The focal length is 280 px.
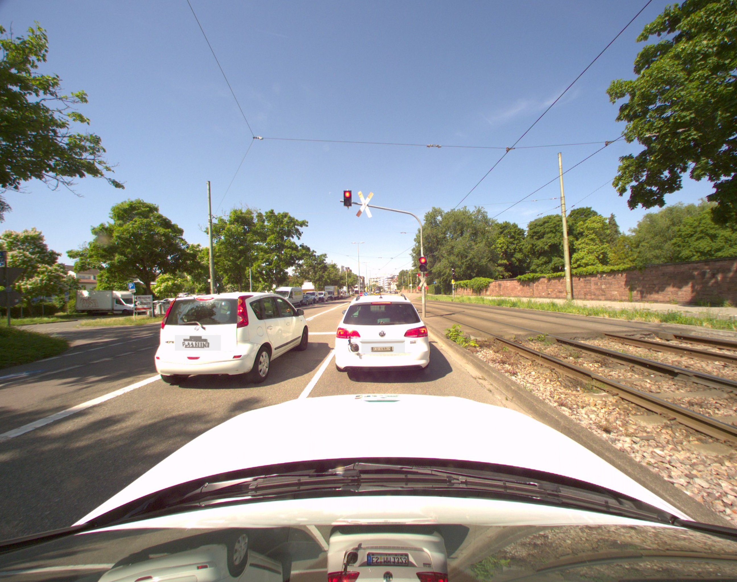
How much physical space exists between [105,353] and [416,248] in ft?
182

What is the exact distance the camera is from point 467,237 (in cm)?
5056

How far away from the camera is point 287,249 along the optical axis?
32275mm

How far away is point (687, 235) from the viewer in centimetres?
5004

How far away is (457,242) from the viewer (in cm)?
5023

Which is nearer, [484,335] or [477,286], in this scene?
[484,335]

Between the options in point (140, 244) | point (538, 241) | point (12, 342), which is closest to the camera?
point (12, 342)

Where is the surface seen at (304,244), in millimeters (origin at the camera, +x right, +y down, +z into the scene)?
(-9576, -6128, 38200)

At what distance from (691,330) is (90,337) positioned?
2279 centimetres

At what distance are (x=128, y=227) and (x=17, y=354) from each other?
16298mm

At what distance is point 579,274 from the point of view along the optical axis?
769 inches

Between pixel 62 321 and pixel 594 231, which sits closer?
pixel 62 321

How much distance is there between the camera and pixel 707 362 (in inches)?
201

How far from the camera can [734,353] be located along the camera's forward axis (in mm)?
5752

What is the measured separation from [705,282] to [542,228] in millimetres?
73293

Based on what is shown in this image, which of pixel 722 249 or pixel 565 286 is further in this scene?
pixel 722 249

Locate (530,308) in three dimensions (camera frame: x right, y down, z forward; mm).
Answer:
(8777, 1061, 15445)

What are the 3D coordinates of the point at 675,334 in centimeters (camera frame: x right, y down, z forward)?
(788, 117, 720)

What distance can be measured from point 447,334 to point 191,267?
2668cm

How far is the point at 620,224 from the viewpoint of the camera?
2870 inches

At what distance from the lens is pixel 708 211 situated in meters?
11.7

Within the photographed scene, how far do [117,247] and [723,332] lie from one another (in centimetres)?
3305

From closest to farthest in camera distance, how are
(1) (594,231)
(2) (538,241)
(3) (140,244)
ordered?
(3) (140,244) < (1) (594,231) < (2) (538,241)
